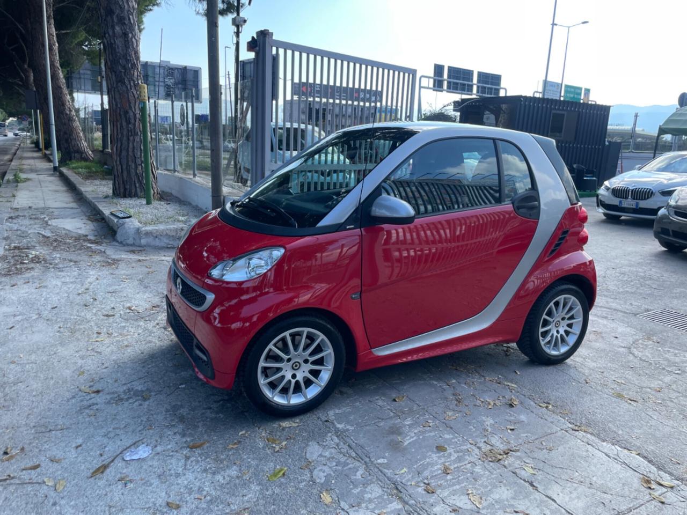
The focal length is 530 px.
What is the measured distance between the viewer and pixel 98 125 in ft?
123

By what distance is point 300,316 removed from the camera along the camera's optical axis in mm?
3150

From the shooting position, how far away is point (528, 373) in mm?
4160

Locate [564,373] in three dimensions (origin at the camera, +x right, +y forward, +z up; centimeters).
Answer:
(175, 420, -92)

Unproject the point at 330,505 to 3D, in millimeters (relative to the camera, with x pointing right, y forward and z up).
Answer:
(-64, 2594, -1210)

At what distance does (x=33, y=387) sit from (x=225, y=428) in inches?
58.1

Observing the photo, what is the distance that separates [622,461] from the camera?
3.05 meters

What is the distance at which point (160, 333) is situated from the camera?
4613 mm

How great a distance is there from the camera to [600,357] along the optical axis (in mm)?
4586

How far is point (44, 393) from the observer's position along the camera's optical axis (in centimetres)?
355

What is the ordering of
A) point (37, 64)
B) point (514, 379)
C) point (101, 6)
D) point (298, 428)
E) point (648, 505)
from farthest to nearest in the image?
point (37, 64), point (101, 6), point (514, 379), point (298, 428), point (648, 505)

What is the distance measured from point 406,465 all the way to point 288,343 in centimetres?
96

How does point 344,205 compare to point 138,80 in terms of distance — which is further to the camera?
point 138,80

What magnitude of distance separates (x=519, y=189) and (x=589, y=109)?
16.6 meters

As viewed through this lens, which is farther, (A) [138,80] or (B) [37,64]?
(B) [37,64]

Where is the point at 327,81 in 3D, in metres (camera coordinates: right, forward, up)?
(-0.25, 8.32, 2.75)

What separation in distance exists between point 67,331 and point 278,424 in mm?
2408

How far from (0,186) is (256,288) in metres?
13.9

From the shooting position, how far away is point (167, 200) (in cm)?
1077

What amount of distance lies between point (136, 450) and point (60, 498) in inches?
17.6

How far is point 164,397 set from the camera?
11.6 feet

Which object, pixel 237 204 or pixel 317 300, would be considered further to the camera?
pixel 237 204

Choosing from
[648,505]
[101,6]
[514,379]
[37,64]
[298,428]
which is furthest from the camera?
[37,64]
